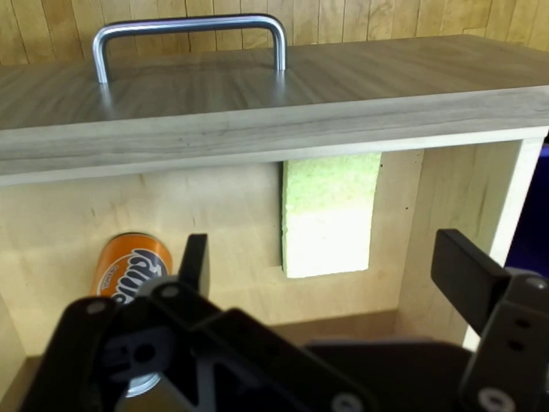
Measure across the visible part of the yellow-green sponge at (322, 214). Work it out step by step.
Actual span ~ 7.0 cm
Endpoints: (281, 214), (372, 216)
Span in the image = sqrt((372 - 281)**2 + (216 - 214)**2) = 91 px
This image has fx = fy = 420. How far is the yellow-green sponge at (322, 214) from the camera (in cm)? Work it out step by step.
Depth = focal length * actual span / span in the image = 420 * 7.0 / 91 = 32.3 cm
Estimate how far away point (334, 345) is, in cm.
9.2
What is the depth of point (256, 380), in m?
0.079
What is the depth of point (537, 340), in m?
0.083
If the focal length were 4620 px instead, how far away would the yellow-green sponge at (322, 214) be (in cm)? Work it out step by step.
Depth = focal length * actual span / span in the image = 4620 * 7.0 / 91 = 355.4 cm
